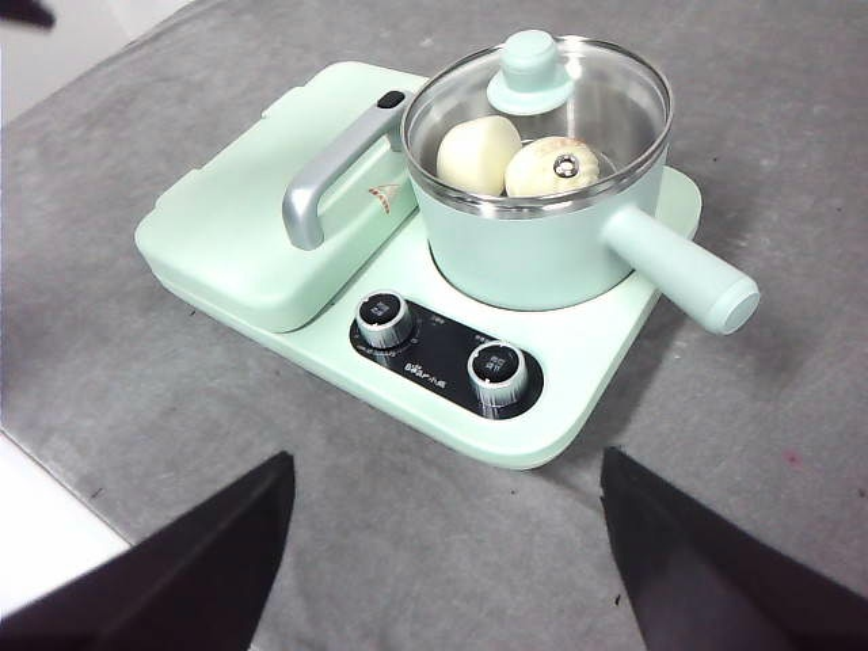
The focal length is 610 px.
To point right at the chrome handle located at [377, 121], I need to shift 45mm left and 50mm up.
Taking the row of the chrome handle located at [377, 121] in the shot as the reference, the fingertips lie below it.
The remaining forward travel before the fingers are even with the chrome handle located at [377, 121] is 328mm.
